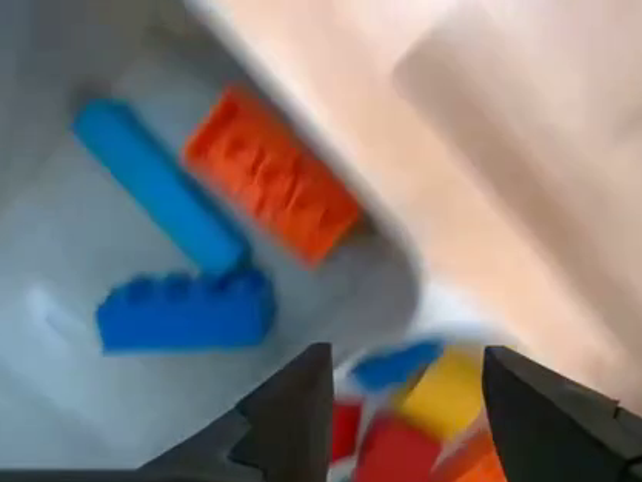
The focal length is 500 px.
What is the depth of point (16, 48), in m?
0.145
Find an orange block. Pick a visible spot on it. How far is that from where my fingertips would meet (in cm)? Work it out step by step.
Where the fingertips would meet: pixel (417, 365), depth ≈ 10.9 cm
Orange block: pixel (274, 174), depth ≈ 18.3 cm
Ahead = object depth - fingertip depth = 18.3 - 10.9 = 7.4 cm
Right of the fingertips ≈ -4.5 cm
Down from the fingertips ≈ -5.7 cm
Straight-line distance = √(ahead² + right² + down²) = √(7.4² + (-4.5)² + (-5.7)²) = 10.4 cm
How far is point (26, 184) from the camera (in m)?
0.207
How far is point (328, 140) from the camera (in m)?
0.205
